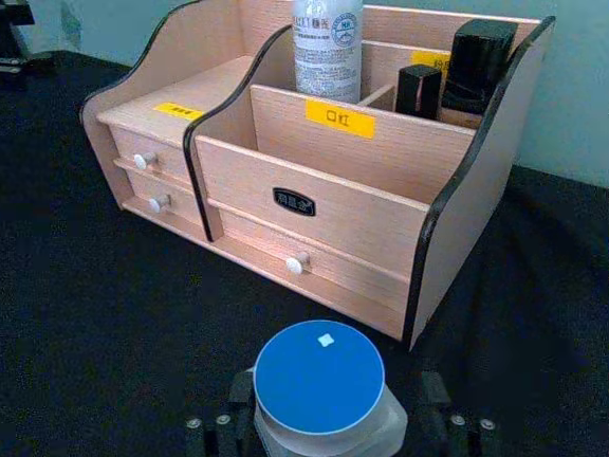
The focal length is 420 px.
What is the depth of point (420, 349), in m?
0.242
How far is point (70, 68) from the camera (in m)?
0.693
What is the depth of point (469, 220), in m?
0.254
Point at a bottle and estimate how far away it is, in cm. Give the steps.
Location: (326, 25)
Edges: (295, 51), (361, 51)
Size in pixels = 361 - 295 = 66 px
Physical size ~ 4.2 cm
Distance from the camera = focal length * physical size / size in pixels = 420 * 4.2 / 66 = 26.7 cm
